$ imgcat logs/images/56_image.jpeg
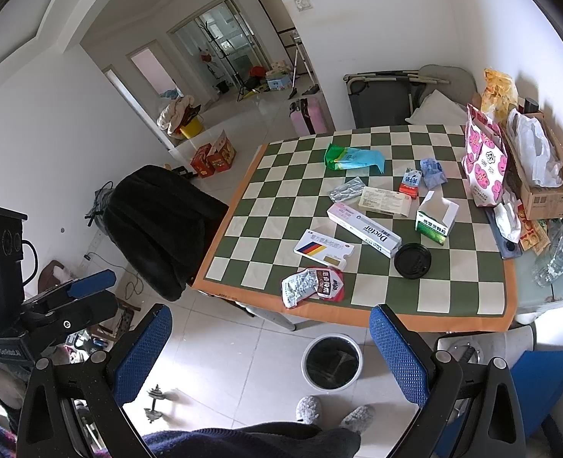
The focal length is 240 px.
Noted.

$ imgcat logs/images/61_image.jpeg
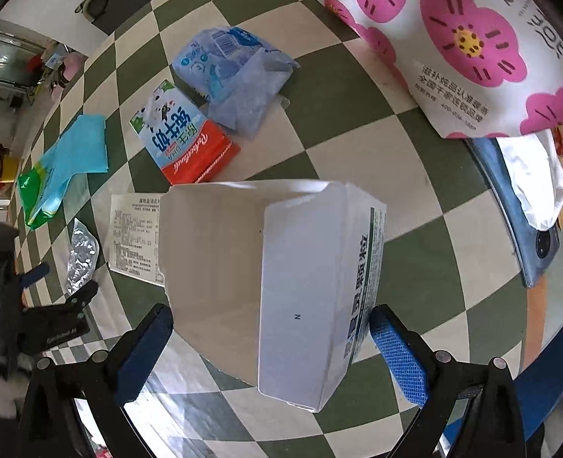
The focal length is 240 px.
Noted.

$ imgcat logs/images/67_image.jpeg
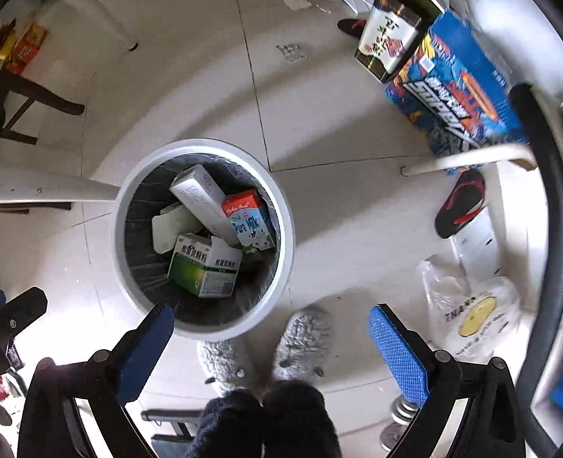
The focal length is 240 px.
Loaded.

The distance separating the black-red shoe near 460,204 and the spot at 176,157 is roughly 2.1 ft.
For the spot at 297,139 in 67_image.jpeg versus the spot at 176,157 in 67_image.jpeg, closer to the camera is the spot at 176,157 in 67_image.jpeg.
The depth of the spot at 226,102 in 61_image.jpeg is 0.5 ft.
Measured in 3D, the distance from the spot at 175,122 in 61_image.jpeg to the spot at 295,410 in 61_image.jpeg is 0.8 ft.
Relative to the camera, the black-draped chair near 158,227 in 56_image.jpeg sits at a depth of 3.5 ft.
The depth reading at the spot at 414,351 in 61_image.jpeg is 0.2 ft.
